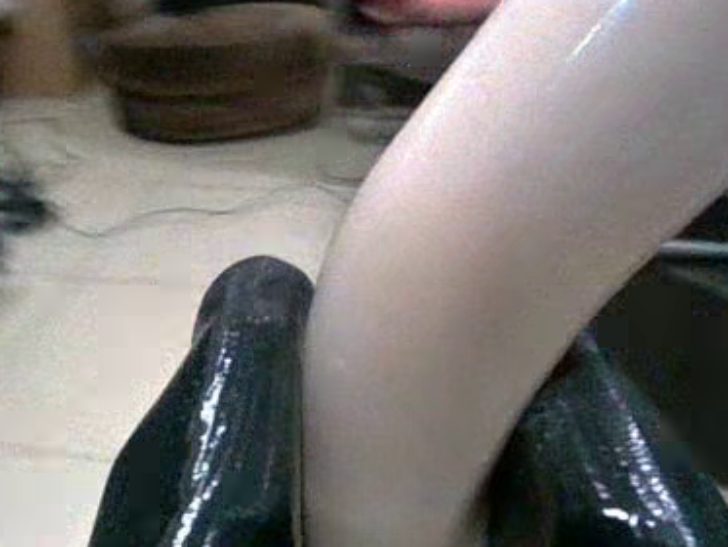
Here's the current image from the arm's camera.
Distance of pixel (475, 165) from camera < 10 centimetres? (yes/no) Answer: Yes.
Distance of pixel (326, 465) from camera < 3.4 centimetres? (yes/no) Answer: No.
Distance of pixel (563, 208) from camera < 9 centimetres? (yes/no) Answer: Yes.
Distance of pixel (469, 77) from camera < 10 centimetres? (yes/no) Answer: Yes.
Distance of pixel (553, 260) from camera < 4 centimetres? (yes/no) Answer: No.
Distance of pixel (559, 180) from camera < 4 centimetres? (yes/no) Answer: No.
